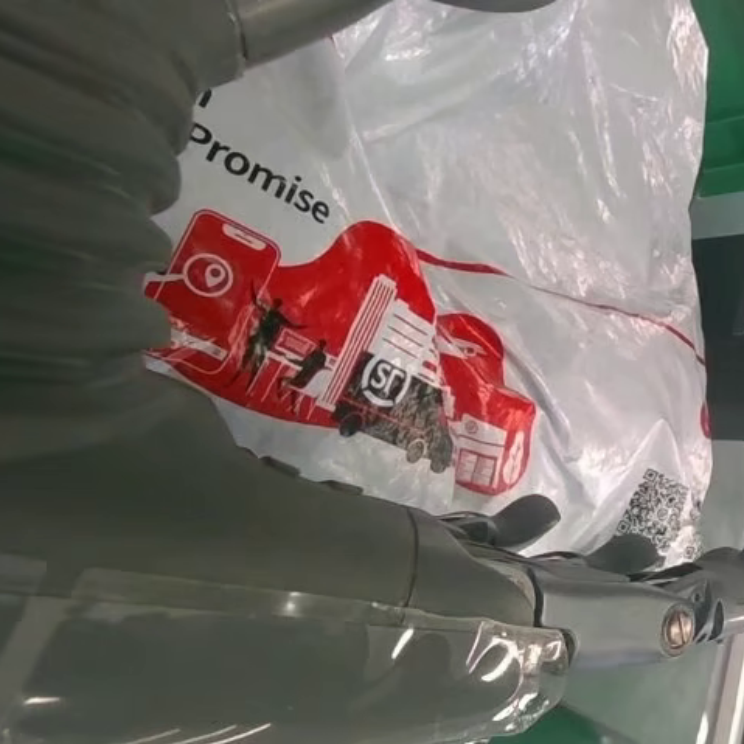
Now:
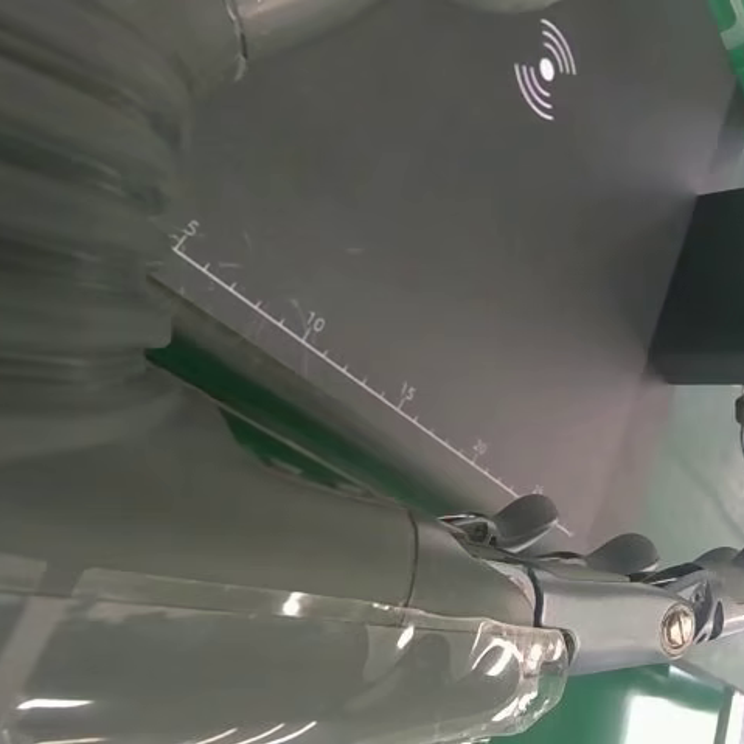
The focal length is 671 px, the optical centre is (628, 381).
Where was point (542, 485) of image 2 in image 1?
hidden
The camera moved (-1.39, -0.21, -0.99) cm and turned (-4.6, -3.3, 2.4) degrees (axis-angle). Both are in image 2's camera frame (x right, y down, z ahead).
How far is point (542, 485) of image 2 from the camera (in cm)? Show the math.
Match in image 1: hidden, so can't triangulate
Depth ≈ 32.9 cm
